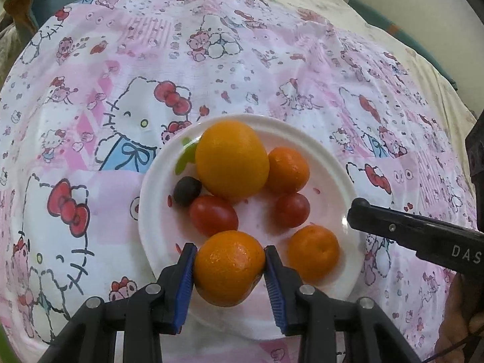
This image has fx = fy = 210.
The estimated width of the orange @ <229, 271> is 0.035 m.
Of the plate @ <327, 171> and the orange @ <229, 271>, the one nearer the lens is the orange.
